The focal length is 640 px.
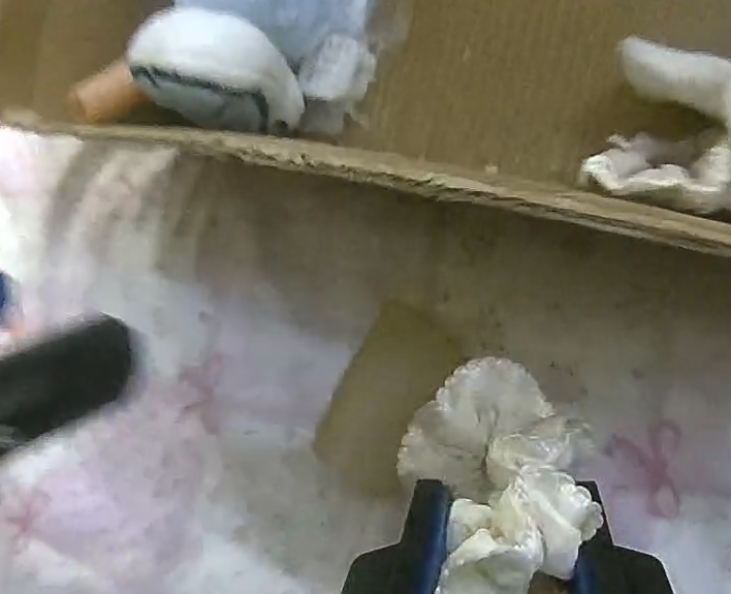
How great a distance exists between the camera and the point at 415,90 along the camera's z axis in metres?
0.191

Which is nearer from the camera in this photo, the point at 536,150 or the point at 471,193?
the point at 471,193

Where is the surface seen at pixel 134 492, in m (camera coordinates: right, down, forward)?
(-0.078, 0.061, 0.191)

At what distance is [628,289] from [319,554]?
10.6 cm

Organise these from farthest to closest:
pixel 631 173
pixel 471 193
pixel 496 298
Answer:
pixel 496 298
pixel 631 173
pixel 471 193

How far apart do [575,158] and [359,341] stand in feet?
0.255

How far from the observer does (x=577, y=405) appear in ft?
0.452

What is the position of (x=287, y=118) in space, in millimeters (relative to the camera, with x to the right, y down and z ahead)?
(-26, -55, 193)

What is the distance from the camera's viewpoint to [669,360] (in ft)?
0.427

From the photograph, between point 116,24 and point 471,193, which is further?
point 116,24

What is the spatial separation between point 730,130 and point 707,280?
0.036m

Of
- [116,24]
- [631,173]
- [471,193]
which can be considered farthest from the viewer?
[116,24]

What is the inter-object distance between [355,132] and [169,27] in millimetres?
70

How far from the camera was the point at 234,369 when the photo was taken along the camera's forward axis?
188mm

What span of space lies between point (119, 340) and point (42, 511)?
12.4cm

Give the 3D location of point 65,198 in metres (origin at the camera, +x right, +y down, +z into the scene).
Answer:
(-0.130, -0.042, 0.248)

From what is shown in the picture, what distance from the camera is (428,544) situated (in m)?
0.095

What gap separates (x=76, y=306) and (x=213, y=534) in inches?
4.15

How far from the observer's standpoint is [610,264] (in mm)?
143

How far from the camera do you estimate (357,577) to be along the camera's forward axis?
0.297 feet

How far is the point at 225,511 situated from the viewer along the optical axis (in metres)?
0.177

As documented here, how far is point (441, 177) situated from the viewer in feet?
0.300
